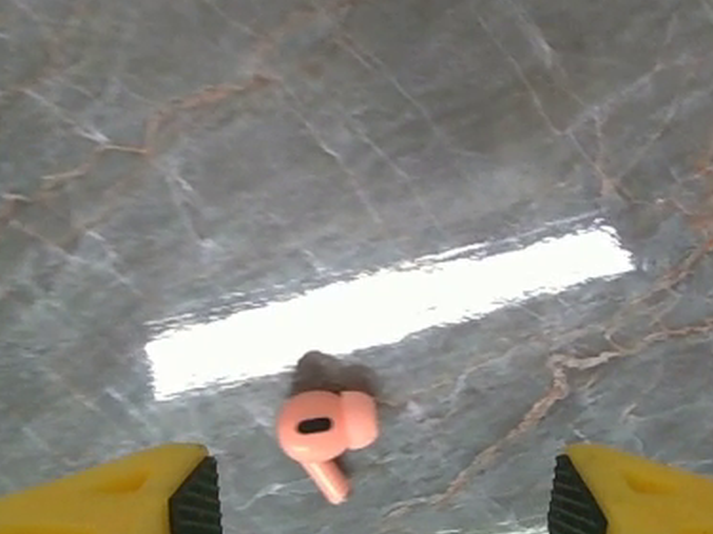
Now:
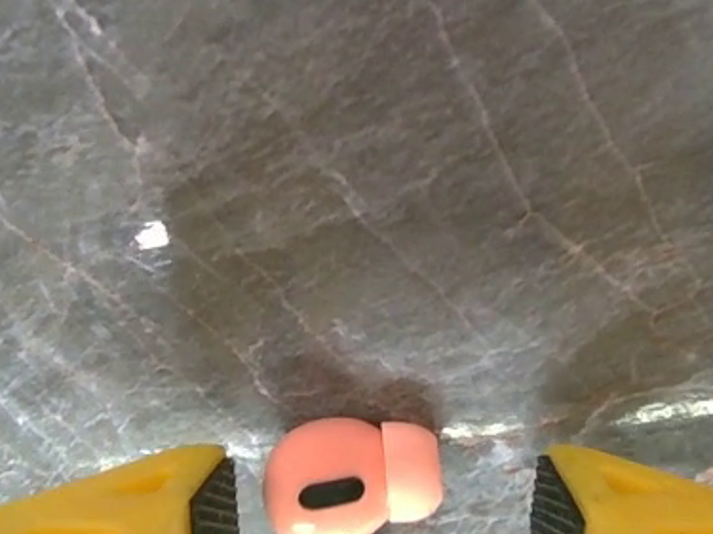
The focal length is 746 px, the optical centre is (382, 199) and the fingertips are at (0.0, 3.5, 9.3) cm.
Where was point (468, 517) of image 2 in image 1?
[401, 456]
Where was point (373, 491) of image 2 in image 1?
[339, 427]
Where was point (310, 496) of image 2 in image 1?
[304, 428]
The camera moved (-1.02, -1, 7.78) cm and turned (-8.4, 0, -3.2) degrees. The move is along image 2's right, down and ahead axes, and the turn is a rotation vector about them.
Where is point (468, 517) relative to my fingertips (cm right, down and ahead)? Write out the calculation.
Match in image 1: (401, 456)
Lens distortion: small
With the camera's turn undone = (401, 456) rotated by (8.4, 0, 3.2) degrees = (389, 339)
Parallax in y = 339 - 517 = -178 px
Pixels from centre = 339 - 199 = 140 px
Depth = (focal length · move down - pixels from centre · move ahead) / parallax = (746 · (-1) - 140 · 7.78) / (-178) = (-746 - 1089.2) / (-178) = -1835.2 / (-178) = 10.3 cm
Right of the camera = (x - centre x) · depth / focal length = (468 - 382) · 10.3 / 746 = 1.2 cm
Down from the camera = (y - centre y) · depth / focal length = (517 - 199) · 10.3 / 746 = 4.4 cm
From the fingertips = (right, down, depth) - fingertips = (1.2, 4.4, 10.3) - (0.0, 3.5, 9.3) = (1.2, 0.9, 1.0) cm
Between the fingers? maybe
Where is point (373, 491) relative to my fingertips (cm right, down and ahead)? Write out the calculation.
Match in image 1: (339, 427)
Lens distortion: small
With the camera's turn undone = (339, 427) rotated by (8.4, 0, 3.2) degrees = (331, 309)
Parallax in y = 309 - 491 = -182 px
Pixels from centre = 309 - 199 = 110 px
Depth = (focal length · move down - pixels from centre · move ahead) / parallax = (746 · (-1) - 110 · 7.78) / (-182) = (-746 - 855.8) / (-182) = -1601.8 / (-182) = 8.8 cm
Right of the camera = (x - centre x) · depth / focal length = (373 - 382) · 8.8 / 746 = -0.1 cm
Down from the camera = (y - centre y) · depth / focal length = (491 - 199) · 8.8 / 746 = 3.4 cm
From the fingertips = (right, down, depth) - fingertips = (-0.1, 3.4, 8.8) - (0.0, 3.5, 9.3) = (-0.1, -0.1, -0.5) cm
Between the fingers? yes
